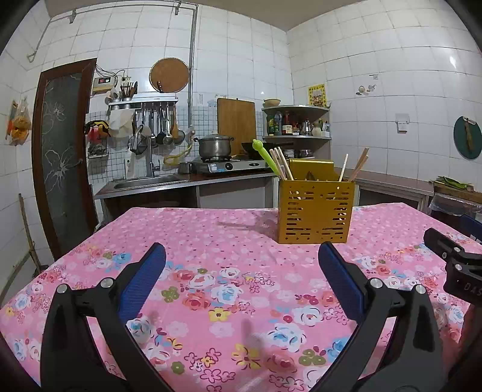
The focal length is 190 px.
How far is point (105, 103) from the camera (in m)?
1.099
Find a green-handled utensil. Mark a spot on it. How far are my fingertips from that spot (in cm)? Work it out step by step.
Where the fingertips would meet: at (240, 240), depth ≈ 13.1 cm
Green-handled utensil: at (256, 143), depth ≈ 32.0 cm
Ahead = object depth − fingertip depth = 32.0 − 13.1 = 18.9 cm
Right of the fingertips ≈ 2.8 cm
Down from the fingertips ≈ -12.0 cm
Straight-line distance = √(ahead² + right² + down²) = √(18.9² + 2.8² + (-12.0)²) = 22.6 cm
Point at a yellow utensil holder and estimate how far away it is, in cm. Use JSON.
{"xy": [315, 210], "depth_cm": 33.8}
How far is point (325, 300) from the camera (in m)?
0.196
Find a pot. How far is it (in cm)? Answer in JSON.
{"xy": [213, 146], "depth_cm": 129.4}
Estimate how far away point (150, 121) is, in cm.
131.4
